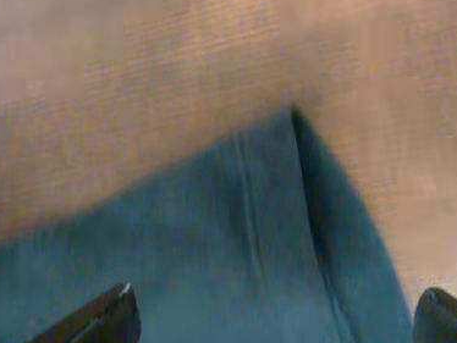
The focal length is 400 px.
* **left/right shift for the garment at pixel (240, 243) (cm; count left as positive):** +1.5
* **tool tip to the garment at pixel (240, 243) along axis (cm):** 6.0
